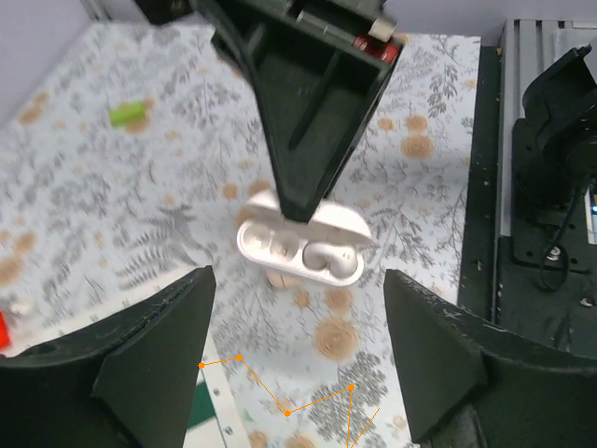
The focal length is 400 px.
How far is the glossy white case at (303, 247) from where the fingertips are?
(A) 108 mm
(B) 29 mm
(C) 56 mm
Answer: (C)
